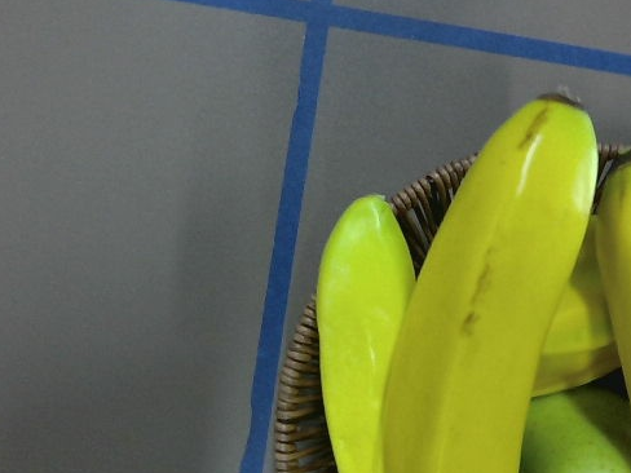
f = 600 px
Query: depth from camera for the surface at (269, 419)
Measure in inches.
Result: Its depth is about 11 in.
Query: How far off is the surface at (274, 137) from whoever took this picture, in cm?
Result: Roughly 27 cm from the viewpoint.
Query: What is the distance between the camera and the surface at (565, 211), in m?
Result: Approximately 0.17 m.
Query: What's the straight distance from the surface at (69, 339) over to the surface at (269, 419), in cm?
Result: I get 10 cm.
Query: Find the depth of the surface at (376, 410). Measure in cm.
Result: The depth is 20 cm.
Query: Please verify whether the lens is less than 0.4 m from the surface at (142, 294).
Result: yes
